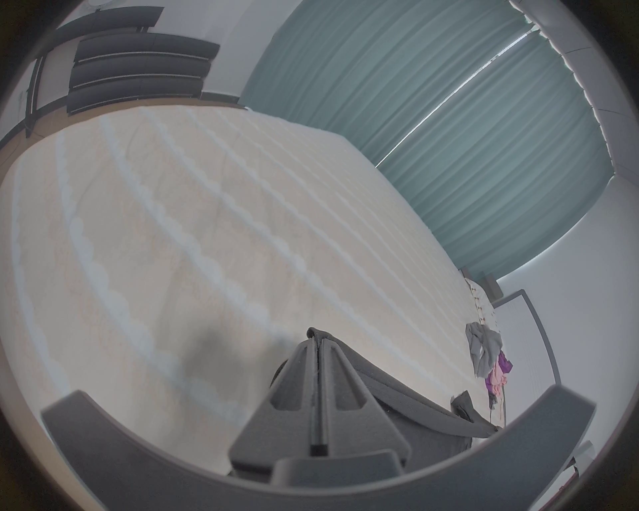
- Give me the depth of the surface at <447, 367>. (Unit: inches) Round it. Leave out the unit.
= 12
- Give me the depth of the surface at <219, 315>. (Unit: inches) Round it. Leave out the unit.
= 5
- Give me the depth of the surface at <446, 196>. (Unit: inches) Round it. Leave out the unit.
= 49
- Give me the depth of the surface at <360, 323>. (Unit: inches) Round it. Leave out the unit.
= 8
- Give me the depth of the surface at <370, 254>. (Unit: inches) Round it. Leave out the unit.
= 13
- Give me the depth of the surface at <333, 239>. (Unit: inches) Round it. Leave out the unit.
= 11
